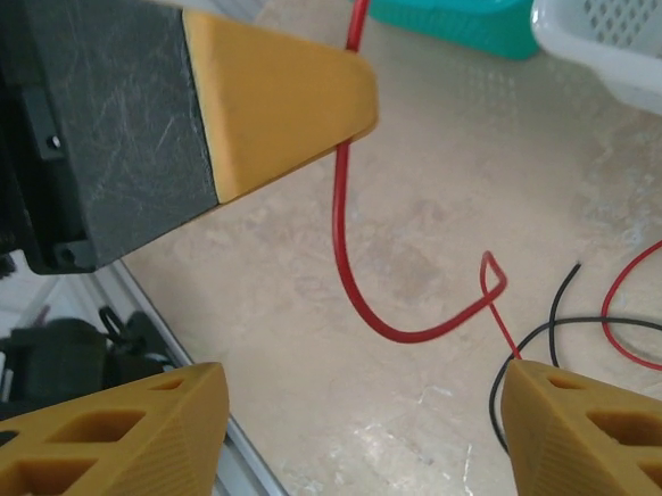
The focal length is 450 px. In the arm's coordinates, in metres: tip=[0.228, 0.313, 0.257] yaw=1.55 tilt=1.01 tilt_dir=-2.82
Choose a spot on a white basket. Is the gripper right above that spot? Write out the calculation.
White basket: pixel (610, 13)
Spot straight below the gripper: (546, 420)
Error right in the picture ≈ 0.092 m
Error up in the picture ≈ 0.243 m
Picture right, in the arm's axes = (cos(yaw), sin(yaw)) = (cos(1.55), sin(1.55)) = (0.021, 1.000)
Picture up, in the arm's axes = (-sin(yaw), cos(yaw)) = (-1.000, 0.021)
Move = error right * picture right + error up * picture up = 0.092 * (0.021, 1.000) + 0.243 * (-1.000, 0.021) = (-0.241, 0.097) m
Goal = tip + move = (0.228, 0.313) + (-0.241, 0.097) = (-0.013, 0.410) m
Distance to move = sqrt((-0.241)^2 + 0.097^2) = 0.260 m
Lined up (within 0.02 m)? 0.260 >= 0.02, so no
